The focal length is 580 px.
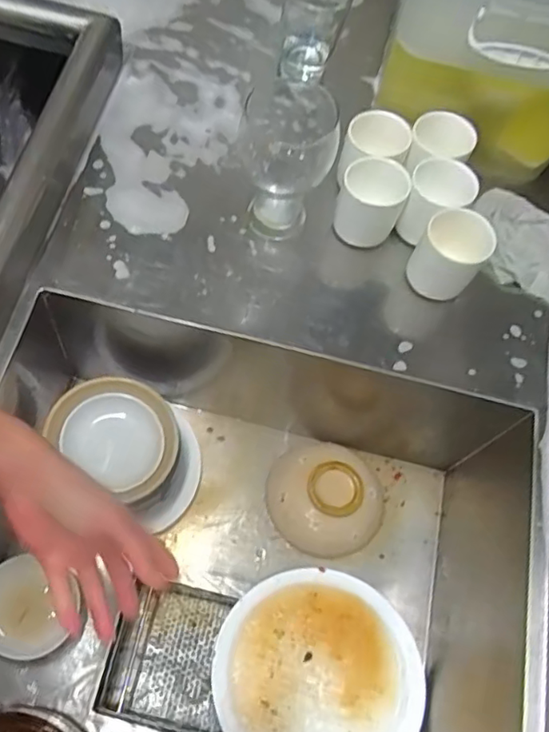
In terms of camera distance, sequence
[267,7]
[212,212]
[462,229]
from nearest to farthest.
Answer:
[462,229], [212,212], [267,7]

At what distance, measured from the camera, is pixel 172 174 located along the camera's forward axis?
67.5cm

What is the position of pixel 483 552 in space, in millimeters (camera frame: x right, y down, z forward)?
(232, 215, 663)

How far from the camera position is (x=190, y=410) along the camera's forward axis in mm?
748

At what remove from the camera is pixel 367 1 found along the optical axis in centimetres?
84.2

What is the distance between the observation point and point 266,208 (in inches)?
24.92

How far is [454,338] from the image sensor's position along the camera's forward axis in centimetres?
64.1

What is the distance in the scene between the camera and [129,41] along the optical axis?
2.493 ft

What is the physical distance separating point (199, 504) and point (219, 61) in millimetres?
544

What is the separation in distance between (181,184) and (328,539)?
44.2 centimetres

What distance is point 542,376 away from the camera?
2.021ft

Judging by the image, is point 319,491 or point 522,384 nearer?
point 522,384

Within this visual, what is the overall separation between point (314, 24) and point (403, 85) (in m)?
0.24

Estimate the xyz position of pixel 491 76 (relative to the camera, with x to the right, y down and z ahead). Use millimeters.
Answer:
(205, -273, 628)

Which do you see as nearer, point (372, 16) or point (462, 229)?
point (462, 229)

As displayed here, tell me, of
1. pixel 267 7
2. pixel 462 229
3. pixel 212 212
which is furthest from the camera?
pixel 267 7

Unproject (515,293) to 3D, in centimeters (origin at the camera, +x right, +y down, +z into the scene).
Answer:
(25.0, -7.0, 66.1)

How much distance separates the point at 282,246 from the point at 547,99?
0.29 meters

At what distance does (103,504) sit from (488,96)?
1.832ft

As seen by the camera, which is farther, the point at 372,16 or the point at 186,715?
the point at 372,16

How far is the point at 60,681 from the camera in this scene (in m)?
0.57

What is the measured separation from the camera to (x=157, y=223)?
2.081 ft

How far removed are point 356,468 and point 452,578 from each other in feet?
0.55
